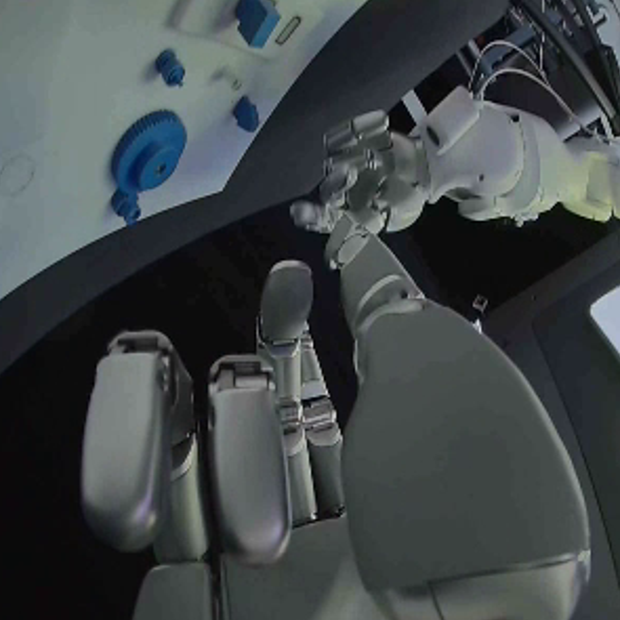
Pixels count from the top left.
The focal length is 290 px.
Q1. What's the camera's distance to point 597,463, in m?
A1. Looks like 0.895 metres.

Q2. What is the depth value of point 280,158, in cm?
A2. It's roughly 43.8 centimetres from the lens.

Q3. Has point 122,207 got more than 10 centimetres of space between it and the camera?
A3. Yes.

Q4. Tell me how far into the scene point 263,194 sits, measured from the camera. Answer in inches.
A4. Roughly 20.9 inches.

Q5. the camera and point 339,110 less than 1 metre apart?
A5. Yes.

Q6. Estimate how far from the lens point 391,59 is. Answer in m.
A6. It's about 0.365 metres away.

